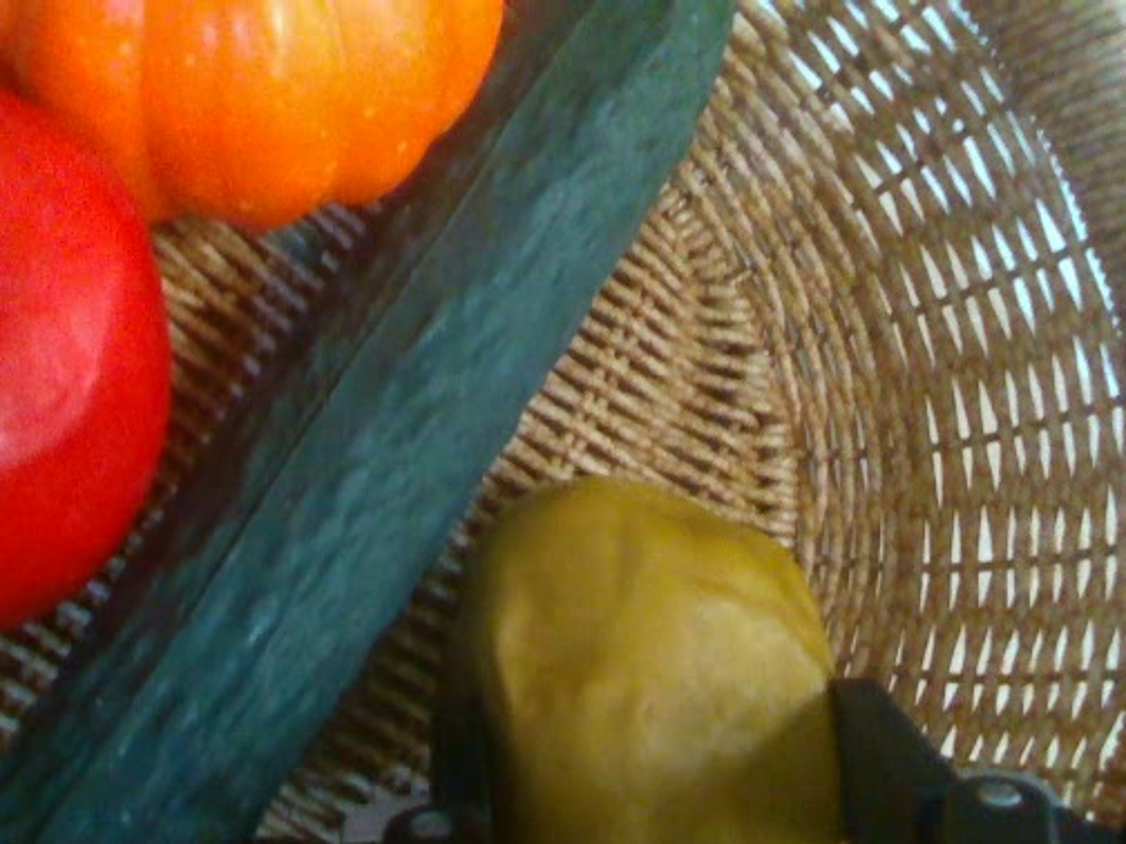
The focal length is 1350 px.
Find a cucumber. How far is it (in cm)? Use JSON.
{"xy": [329, 492], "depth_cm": 19.0}
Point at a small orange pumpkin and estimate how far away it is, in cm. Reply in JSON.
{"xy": [249, 112], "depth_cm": 18.7}
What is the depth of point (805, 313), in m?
0.265
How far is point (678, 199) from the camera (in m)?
0.269
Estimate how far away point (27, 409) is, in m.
0.167
